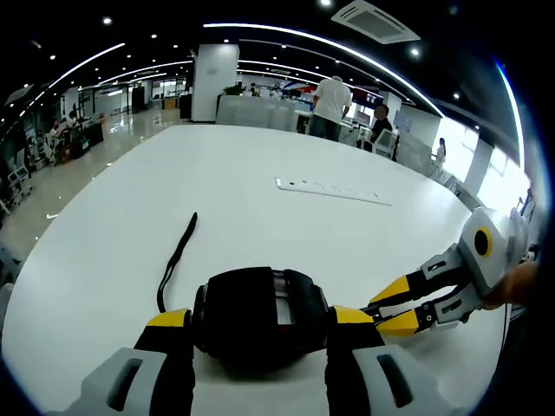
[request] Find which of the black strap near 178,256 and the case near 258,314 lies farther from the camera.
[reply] That's the black strap.
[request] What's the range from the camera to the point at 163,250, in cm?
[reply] Roughly 19.2cm from the viewpoint.
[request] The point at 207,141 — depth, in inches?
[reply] Estimated at 20.8in.
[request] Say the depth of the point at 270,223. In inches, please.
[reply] Approximately 10.3in.
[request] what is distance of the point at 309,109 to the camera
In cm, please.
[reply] The depth is 354.0cm.
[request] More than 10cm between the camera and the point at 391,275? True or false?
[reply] True
